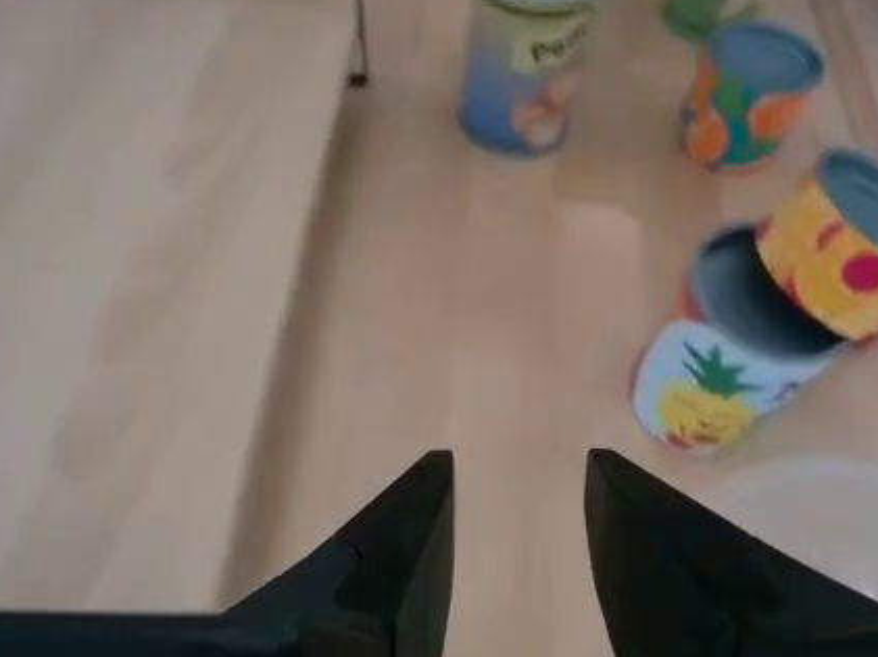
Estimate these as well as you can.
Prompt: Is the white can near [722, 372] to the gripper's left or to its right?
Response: Looks like right.

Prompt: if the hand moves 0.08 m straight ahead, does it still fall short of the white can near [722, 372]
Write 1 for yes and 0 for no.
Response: 1

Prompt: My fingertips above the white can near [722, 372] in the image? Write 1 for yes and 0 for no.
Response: 0.

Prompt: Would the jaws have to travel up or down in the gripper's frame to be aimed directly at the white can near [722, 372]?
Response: The gripper should go down.

